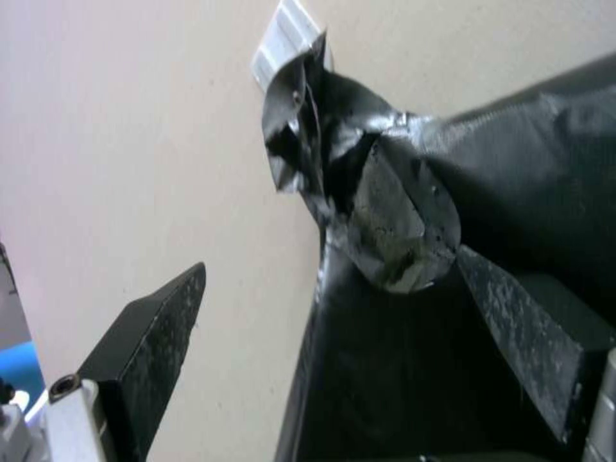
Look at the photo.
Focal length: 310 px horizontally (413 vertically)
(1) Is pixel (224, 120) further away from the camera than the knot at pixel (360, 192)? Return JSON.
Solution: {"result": true}
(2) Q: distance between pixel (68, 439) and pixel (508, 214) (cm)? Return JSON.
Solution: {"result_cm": 12.6}
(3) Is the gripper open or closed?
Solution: The gripper is open.
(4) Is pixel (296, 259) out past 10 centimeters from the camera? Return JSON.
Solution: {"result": true}
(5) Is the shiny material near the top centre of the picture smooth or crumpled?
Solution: It is crumpled.
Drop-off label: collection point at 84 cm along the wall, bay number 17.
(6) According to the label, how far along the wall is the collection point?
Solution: The collection point is 84 cm along the wall.
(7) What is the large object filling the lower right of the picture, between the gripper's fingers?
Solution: A black plastic bag
